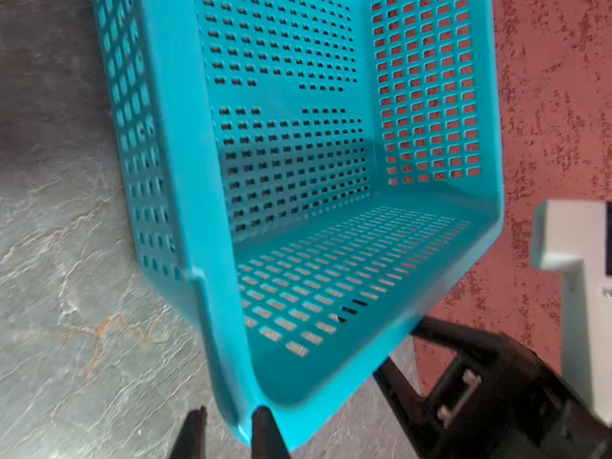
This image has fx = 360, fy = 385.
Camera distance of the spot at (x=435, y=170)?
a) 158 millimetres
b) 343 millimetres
b
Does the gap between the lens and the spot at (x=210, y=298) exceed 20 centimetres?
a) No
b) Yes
a
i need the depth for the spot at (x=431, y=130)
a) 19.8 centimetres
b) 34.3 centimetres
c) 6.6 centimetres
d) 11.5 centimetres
b
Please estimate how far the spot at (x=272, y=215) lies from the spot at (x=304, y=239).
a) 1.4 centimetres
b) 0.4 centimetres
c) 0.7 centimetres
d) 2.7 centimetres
d
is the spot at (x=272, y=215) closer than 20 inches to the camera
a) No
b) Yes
b
